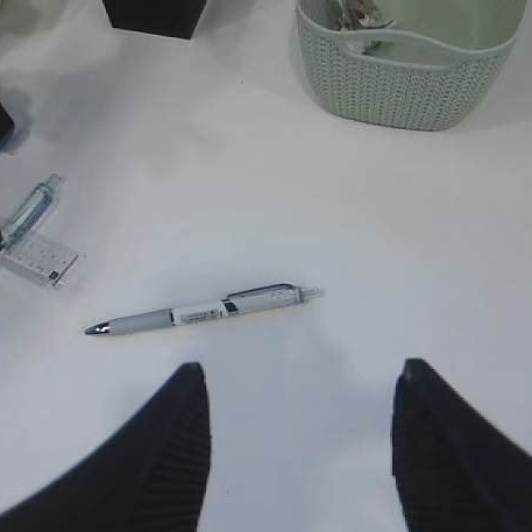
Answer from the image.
The separation between the fingertips and the ruler measures thirty-two centimetres.
In the gripper's forward direction, the gap from the tips to the grey pen at (x=279, y=296) measures twenty-three centimetres.
